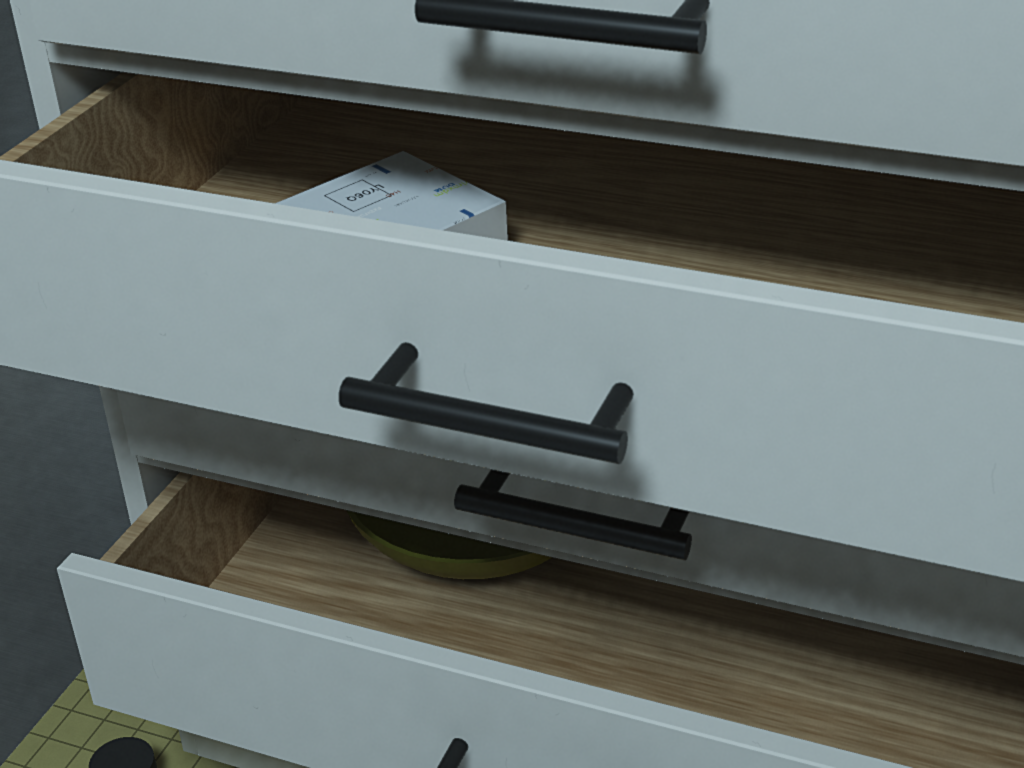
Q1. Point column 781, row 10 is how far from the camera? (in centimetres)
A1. Roughly 52.4 cm.

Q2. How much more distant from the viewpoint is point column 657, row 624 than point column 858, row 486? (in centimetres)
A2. Roughly 29.6 cm.

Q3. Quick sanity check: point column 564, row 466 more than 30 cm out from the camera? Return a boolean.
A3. True

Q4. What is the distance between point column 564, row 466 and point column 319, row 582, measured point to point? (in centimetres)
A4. Roughly 32.5 cm.

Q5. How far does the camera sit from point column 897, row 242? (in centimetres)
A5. Roughly 69.8 cm.

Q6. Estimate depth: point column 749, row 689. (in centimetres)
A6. Roughly 77.2 cm.

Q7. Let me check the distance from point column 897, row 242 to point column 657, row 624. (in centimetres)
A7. Roughly 24.1 cm.

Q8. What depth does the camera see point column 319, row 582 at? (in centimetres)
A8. Roughly 85.1 cm.

